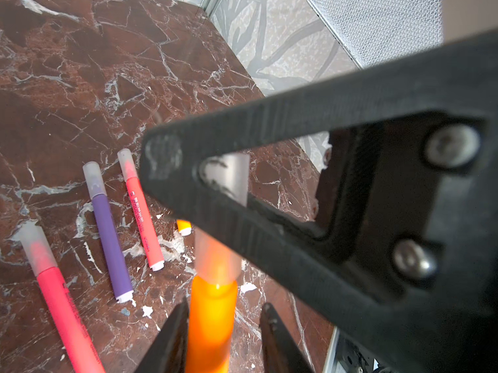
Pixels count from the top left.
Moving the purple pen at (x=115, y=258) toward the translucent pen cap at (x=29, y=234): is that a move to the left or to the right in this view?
Left.
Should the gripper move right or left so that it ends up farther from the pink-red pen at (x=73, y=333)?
Right.
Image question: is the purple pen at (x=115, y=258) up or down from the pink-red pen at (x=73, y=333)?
Up.
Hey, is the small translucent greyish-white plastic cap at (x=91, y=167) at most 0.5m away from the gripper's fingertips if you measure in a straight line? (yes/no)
Yes.
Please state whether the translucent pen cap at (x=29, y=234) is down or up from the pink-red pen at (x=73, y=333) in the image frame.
Up.
